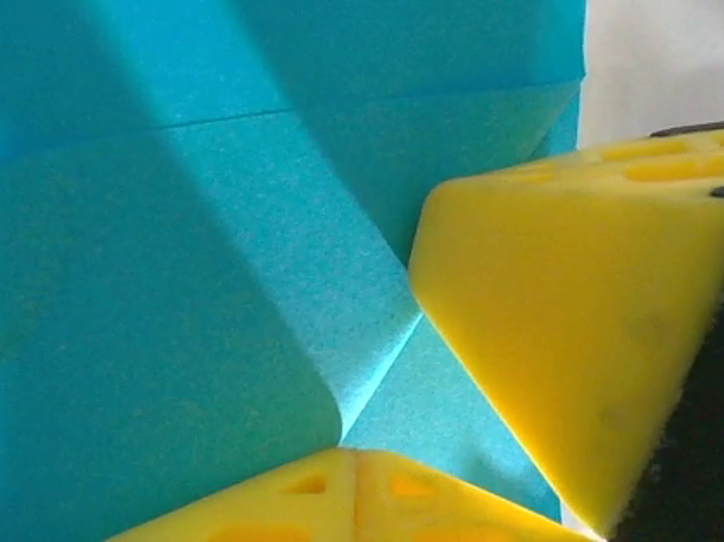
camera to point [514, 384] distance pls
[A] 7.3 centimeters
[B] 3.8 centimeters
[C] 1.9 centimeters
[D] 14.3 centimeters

A

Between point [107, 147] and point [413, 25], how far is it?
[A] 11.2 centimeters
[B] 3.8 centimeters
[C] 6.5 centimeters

B

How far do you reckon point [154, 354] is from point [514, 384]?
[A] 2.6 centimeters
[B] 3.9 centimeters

B

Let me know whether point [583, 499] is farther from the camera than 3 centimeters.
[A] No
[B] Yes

B

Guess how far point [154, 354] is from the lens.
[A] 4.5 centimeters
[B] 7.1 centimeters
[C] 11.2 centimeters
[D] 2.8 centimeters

B

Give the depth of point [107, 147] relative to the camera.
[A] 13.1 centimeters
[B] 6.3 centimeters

B

